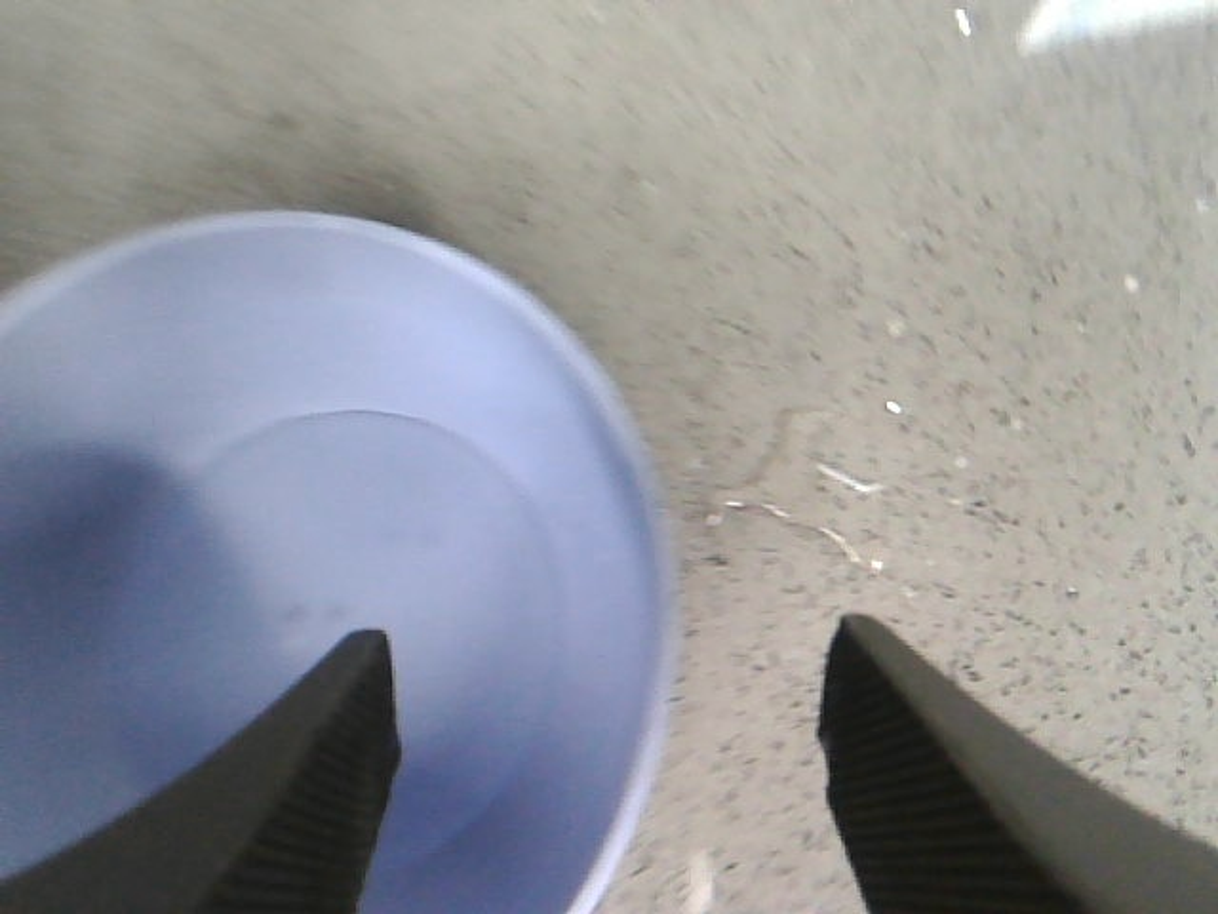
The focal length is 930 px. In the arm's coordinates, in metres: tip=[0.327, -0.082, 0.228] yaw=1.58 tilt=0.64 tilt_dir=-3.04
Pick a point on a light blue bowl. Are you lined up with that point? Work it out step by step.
Light blue bowl: at (294, 429)
Going straight down, the gripper lands at: (636, 693)
Gap right in the picture ≈ -0.084 m
Gap up in the picture ≈ 0.065 m
Picture right, in the arm's axes = (cos(yaw), sin(yaw)) = (cos(1.58), sin(1.58)) = (-0.009, 1.000)
Picture up, in the arm's axes = (-sin(yaw), cos(yaw)) = (-1.000, -0.009)
Move = gap right × picture right + gap up × picture up = -0.084 × (-0.009, 1.000) + 0.065 × (-1.000, -0.009) = (-0.064, -0.085) m
Goal = tip + move = (0.327, -0.082) + (-0.064, -0.085) = (0.263, -0.167) m
Length of the move = √((-0.064)² + (-0.085)²) = 0.106 m
Lined up (within 0.02 m)? 0.106 ≥ 0.02, so no
